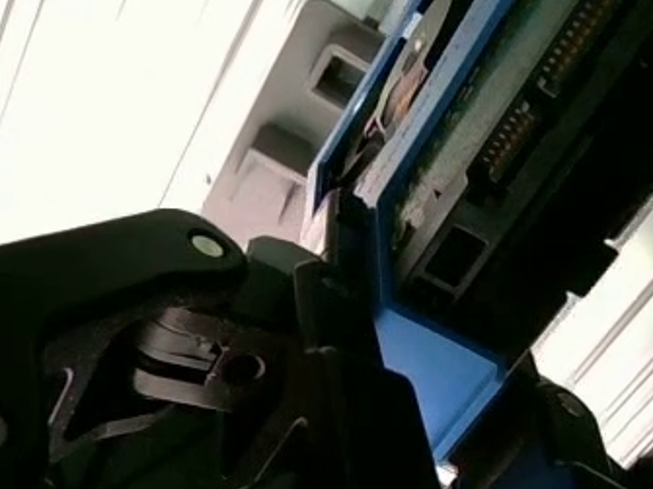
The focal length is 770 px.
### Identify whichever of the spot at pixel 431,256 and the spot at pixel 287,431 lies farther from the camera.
the spot at pixel 431,256

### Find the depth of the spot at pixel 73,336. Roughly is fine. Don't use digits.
nine centimetres

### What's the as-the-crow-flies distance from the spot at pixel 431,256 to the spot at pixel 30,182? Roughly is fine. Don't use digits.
forty-one centimetres

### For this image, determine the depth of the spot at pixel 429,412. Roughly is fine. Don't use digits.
thirteen centimetres

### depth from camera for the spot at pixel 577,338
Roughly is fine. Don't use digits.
fifty-one centimetres

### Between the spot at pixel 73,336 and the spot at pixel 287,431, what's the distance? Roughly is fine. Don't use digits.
three centimetres

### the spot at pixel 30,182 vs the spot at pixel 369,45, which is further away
the spot at pixel 30,182

